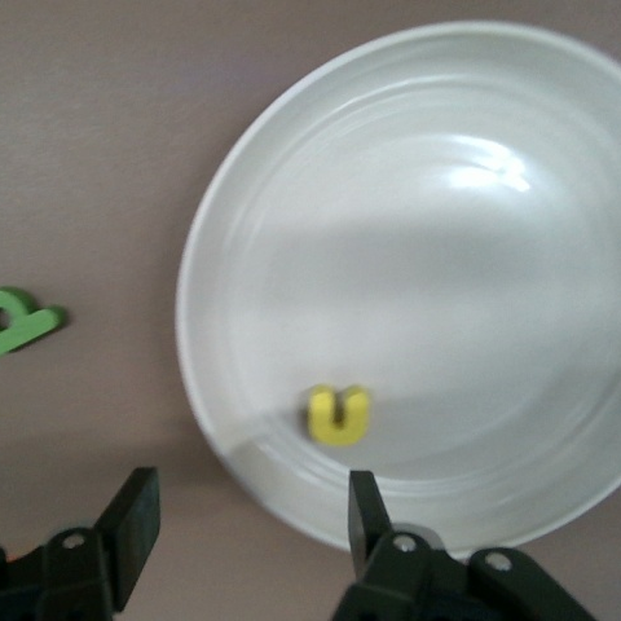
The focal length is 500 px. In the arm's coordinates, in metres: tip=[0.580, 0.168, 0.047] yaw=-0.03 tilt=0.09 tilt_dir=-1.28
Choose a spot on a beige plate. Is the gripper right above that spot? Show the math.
Beige plate: at (597, 193)
Spot straight below the gripper: (258, 450)
Error right in the picture ≈ 0.130 m
Error up in the picture ≈ 0.097 m
Picture right, in the arm's axes = (cos(yaw), sin(yaw)) = (cos(-0.03), sin(-0.03)) = (1.000, -0.030)
Picture up, in the arm's axes = (-sin(yaw), cos(yaw)) = (0.030, 1.000)
Move = error right · picture right + error up · picture up = 0.130 · (1.000, -0.030) + 0.097 · (0.030, 1.000) = (0.133, 0.093) m
Goal = tip + move = (0.580, 0.168) + (0.133, 0.093) = (0.713, 0.261) m
Length of the move = √(0.133² + 0.093²) = 0.162 m
Lined up (within 0.02 m)? 0.162 ≥ 0.02, so no
